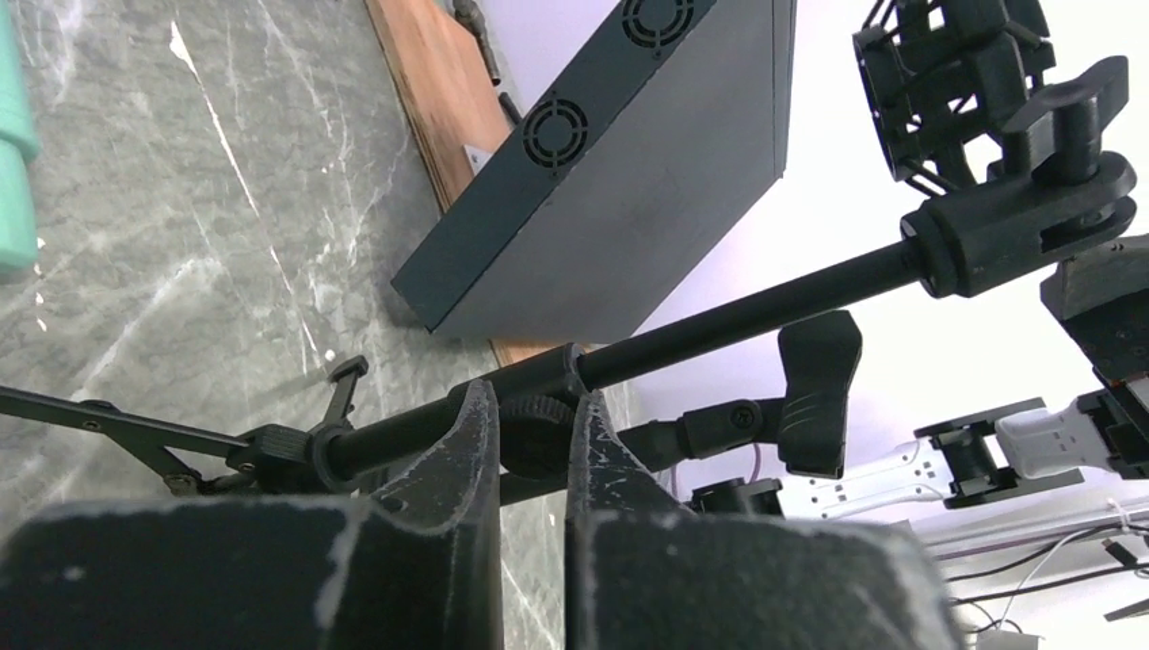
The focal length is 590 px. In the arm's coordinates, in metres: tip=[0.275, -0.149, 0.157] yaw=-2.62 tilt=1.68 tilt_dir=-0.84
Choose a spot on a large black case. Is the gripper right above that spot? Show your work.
Large black case: at (640, 159)
Spot straight below the gripper: (549, 397)
Offset right in the image ≈ 0.051 m
Offset up in the image ≈ 0.245 m
Image right, in the arm's axes = (cos(yaw), sin(yaw)) = (cos(-2.62), sin(-2.62)) = (-0.867, -0.498)
Image up, in the arm's axes = (-sin(yaw), cos(yaw)) = (0.498, -0.867)
Move = offset right * image right + offset up * image up = 0.051 * (-0.867, -0.498) + 0.245 * (0.498, -0.867) = (0.078, -0.238) m
Goal = tip + move = (0.275, -0.149) + (0.078, -0.238) = (0.353, -0.387) m
Distance to move = sqrt(0.078^2 + (-0.238)^2) = 0.250 m
Lined up (within 0.02 m)? 0.250 >= 0.02, so no
